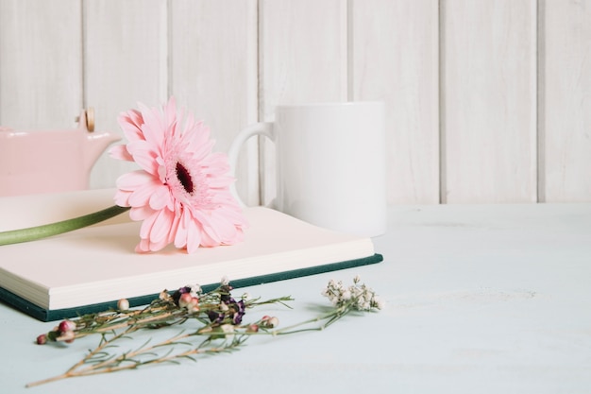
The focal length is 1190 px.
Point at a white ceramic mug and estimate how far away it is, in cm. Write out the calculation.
Location: (329, 164)
Edges: (276, 113), (385, 219)
Size in the image = √((385 − 276)² + (219 − 113)²) = 152 px
True size ≈ 11.7 cm
Distance = focal length × true size ÷ size in the image = 1190 × 11.7 ÷ 152 = 91.6 cm
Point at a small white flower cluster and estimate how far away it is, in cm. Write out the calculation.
Location: (353, 296)
Edges: (324, 289), (384, 302)
Size in the image = √((384 − 324)² + (302 − 289)²) = 61 px
True size ≈ 3.5 cm
Distance = focal length × true size ÷ size in the image = 1190 × 3.5 ÷ 61 = 68.3 cm
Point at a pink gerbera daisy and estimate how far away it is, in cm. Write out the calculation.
Location: (177, 181)
Edges: (139, 106), (211, 246)
Size in the image = √((211 − 139)² + (246 − 106)²) = 157 px
True size ≈ 10.3 cm
Distance = focal length × true size ÷ size in the image = 1190 × 10.3 ÷ 157 = 78.1 cm
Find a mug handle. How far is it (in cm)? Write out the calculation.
Location: (238, 145)
Edges: (229, 190), (258, 123)
Size in the image = √((258 − 229)² + (190 − 123)²) = 73 px
True size ≈ 5.9 cm
Distance = focal length × true size ÷ size in the image = 1190 × 5.9 ÷ 73 = 96.2 cm
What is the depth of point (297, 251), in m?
0.770
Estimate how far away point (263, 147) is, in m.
1.144
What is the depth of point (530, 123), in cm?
114.8
